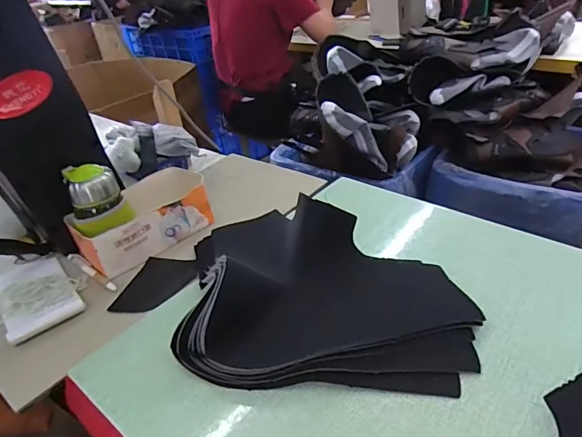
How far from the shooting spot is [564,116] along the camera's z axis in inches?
44.57

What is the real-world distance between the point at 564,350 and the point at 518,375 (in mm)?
63

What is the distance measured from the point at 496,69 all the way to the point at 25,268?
1109 millimetres

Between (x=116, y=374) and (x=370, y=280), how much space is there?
0.997 ft

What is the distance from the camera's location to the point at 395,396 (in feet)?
1.37

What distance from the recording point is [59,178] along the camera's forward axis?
621mm

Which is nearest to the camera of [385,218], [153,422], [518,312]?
[153,422]

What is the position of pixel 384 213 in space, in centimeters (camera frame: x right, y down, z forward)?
(14.5, -0.9, 67.3)

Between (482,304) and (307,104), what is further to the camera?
(307,104)

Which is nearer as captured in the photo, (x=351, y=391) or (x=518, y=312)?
(x=351, y=391)

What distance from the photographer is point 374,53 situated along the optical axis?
3.882 ft

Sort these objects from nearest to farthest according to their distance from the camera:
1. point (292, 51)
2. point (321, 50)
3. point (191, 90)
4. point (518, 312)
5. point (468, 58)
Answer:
point (518, 312) < point (468, 58) < point (321, 50) < point (292, 51) < point (191, 90)

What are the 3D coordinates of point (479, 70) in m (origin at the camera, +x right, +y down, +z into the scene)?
(0.467, -0.367, 1.073)

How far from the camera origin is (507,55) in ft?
3.62

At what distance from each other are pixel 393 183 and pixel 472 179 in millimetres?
192

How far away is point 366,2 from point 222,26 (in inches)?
22.06

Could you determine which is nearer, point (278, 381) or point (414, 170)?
point (278, 381)

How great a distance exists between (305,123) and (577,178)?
70.8cm

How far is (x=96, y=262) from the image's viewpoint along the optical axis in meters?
0.62

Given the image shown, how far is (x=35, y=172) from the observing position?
1.959ft

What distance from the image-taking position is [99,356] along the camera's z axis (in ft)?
1.61

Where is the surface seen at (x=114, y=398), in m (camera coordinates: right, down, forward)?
(-0.177, 0.181, 0.441)

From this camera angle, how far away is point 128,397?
440mm
